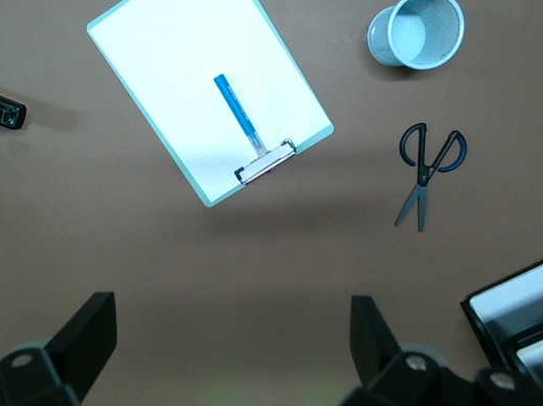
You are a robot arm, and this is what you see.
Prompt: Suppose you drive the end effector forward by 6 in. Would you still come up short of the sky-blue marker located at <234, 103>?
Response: yep

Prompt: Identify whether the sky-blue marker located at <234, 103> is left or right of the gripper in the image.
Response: left

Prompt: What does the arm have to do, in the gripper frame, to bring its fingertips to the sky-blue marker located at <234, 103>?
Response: left by 1.0 in, up by 3.6 in, forward by 16.1 in

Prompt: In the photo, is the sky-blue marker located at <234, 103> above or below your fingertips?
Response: above

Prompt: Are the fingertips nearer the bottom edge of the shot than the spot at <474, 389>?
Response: nope

